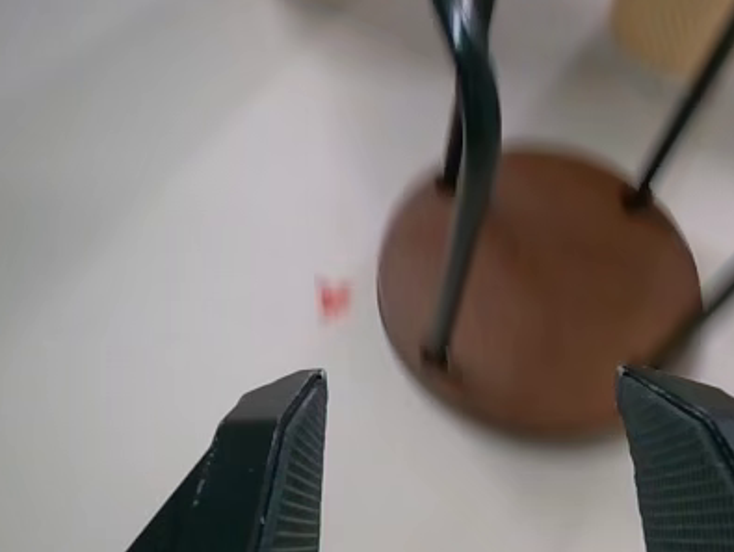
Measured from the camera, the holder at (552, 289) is 9.3 inches away.
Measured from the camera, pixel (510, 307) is 9.2 inches away.
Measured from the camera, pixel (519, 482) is 8.5 inches away.
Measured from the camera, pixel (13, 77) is 11.0 inches away.
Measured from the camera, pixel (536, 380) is 8.7 inches away.
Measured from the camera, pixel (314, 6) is 11.8 inches away.
